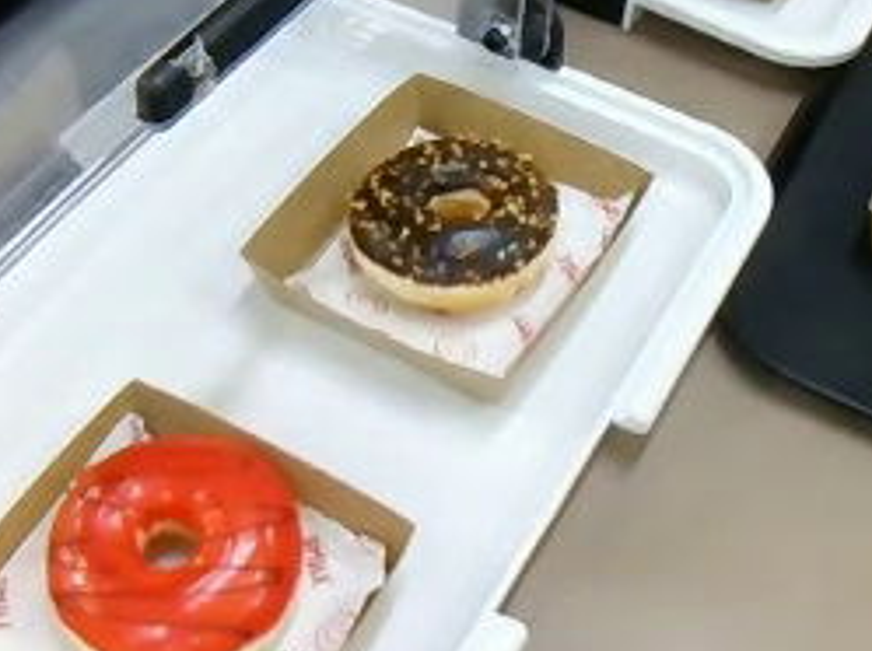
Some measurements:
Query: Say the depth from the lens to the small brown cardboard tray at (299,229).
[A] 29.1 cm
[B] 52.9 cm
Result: B
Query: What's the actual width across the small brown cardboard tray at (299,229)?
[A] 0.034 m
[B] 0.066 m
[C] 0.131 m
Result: C
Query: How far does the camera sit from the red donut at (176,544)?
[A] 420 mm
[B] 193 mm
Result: A
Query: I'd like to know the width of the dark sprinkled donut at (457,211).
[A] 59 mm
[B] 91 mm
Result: B
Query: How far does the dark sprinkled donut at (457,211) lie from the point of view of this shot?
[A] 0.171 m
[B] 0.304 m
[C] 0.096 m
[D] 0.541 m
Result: D
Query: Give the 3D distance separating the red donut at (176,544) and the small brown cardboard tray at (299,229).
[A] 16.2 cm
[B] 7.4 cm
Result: A
